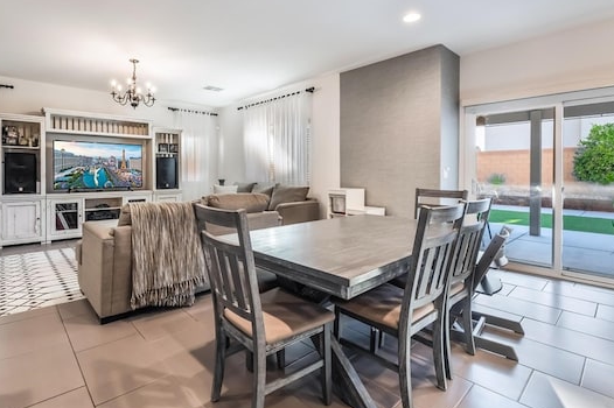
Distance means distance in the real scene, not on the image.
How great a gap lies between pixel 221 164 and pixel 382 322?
623cm

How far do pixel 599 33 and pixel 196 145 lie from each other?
629 centimetres

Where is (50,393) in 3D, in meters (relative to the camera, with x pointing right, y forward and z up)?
(-1.33, 1.60, -0.97)

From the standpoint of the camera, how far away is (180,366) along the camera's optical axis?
1.89 metres

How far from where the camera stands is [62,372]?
1.77 metres

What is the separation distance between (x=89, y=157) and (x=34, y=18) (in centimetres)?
291

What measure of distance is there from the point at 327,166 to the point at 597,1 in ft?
10.9

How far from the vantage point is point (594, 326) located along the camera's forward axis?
8.41 feet

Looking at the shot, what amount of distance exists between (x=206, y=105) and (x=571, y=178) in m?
6.29

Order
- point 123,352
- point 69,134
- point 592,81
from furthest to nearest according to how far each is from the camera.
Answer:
1. point 69,134
2. point 592,81
3. point 123,352

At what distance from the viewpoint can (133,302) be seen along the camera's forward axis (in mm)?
2410

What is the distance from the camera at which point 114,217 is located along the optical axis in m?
5.54

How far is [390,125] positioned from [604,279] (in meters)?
2.69

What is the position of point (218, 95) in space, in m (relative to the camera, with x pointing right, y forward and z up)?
(-1.71, 5.88, 2.10)

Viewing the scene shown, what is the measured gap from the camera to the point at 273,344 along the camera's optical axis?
1.36 metres

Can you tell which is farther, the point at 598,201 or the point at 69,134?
the point at 69,134

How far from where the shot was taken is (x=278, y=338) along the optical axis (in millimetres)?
1372

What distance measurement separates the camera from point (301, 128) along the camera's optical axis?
528 centimetres

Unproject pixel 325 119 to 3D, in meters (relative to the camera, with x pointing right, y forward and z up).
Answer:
(0.27, 4.99, 1.35)

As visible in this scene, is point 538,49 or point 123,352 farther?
point 538,49

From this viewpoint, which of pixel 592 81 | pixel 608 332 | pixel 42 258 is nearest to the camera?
pixel 608 332

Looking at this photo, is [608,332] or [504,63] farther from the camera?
[504,63]

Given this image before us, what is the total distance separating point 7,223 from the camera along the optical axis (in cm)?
438
